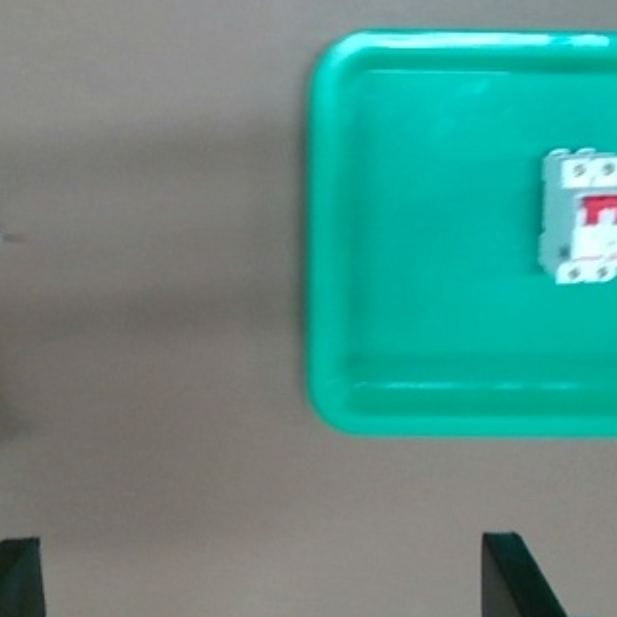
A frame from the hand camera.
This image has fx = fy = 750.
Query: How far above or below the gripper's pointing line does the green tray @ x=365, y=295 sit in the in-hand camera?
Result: Go 0.6 cm up.
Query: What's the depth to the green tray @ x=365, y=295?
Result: I'd estimate 51.2 cm.
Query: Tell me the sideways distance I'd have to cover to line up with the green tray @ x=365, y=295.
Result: From here, 5.1 cm to the right.
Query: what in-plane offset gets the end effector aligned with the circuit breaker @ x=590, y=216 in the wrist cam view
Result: Move 17.3 cm to the right and 6.3 cm up to align with the circuit breaker @ x=590, y=216.
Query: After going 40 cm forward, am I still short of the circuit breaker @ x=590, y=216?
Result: No
